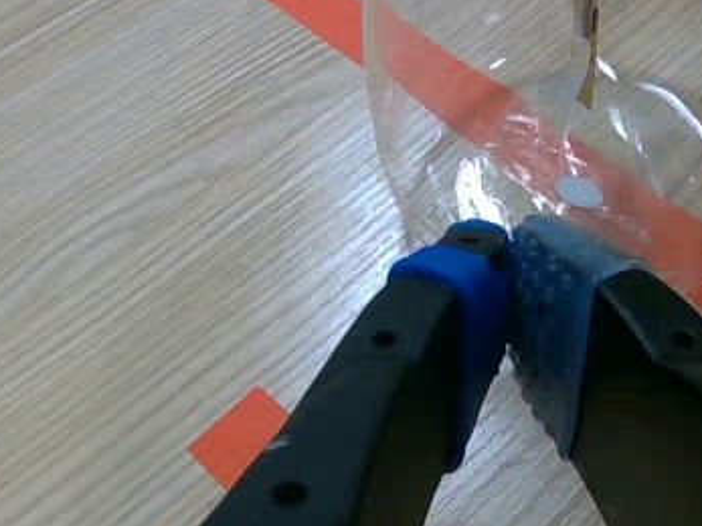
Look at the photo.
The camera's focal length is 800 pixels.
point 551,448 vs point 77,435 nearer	point 551,448
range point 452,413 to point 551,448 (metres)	0.059
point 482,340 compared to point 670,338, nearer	point 670,338
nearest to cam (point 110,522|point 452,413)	point 452,413
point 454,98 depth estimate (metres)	0.139
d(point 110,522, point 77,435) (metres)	0.023
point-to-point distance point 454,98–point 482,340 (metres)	0.048
